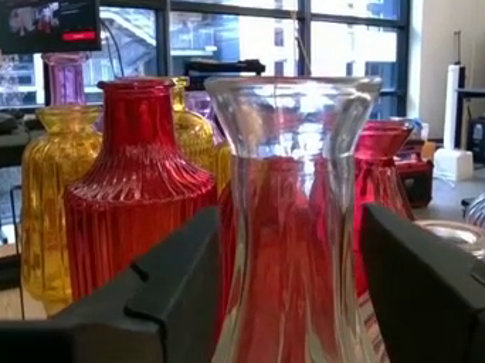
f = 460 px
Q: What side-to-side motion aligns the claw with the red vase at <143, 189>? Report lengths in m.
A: Left by 0.048 meters.
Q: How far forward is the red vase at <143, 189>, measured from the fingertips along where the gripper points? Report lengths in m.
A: 0.053 meters.
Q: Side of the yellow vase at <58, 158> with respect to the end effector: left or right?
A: Left.
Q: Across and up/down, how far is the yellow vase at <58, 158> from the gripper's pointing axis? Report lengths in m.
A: Left by 0.115 meters, down by 0.040 meters.
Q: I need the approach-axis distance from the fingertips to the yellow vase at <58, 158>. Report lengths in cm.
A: 14.0 centimeters.
